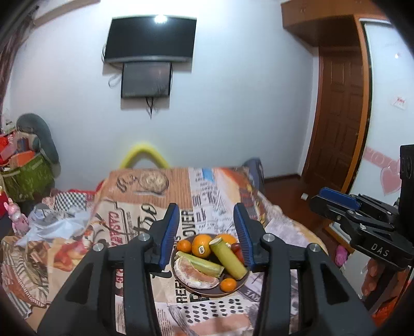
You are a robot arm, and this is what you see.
deeper of pixel (177, 68) and the pomelo wedge at (192, 275) ... pixel (177, 68)
deeper of the printed newspaper-pattern cloth at (145, 207) and the wooden door at (339, 124) ... wooden door
deeper of the TV at (150, 39) and pixel (257, 104) ... pixel (257, 104)
deeper of pixel (276, 42) and pixel (301, 77) ... pixel (301, 77)
